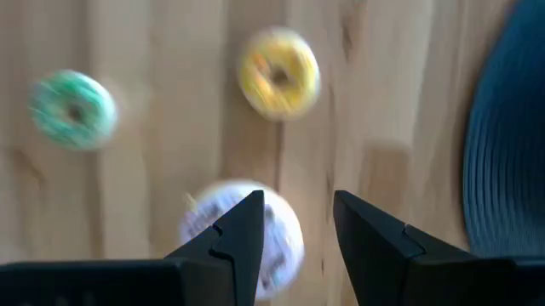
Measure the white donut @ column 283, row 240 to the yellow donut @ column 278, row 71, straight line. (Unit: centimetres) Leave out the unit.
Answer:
10.6
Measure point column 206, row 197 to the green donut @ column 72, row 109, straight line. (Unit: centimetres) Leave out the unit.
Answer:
10.4
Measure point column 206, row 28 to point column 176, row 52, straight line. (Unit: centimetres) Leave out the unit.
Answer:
2.5
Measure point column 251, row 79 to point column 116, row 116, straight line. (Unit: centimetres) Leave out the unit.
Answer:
10.4
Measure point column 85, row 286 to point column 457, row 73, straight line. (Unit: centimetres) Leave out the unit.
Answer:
21.2
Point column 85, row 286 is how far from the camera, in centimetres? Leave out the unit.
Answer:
3.5
